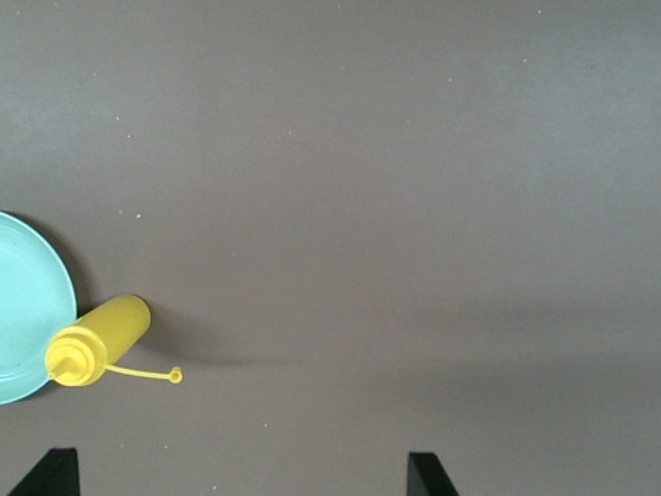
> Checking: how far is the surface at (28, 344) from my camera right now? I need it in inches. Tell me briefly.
21.0 inches.
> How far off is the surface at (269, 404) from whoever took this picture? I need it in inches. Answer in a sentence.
It's about 22.3 inches away.
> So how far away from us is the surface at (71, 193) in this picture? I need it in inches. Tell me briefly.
20.8 inches or so.
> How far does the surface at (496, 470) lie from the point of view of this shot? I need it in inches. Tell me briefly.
Close to 23.2 inches.
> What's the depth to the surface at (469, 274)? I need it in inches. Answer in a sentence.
I'd say 22.2 inches.
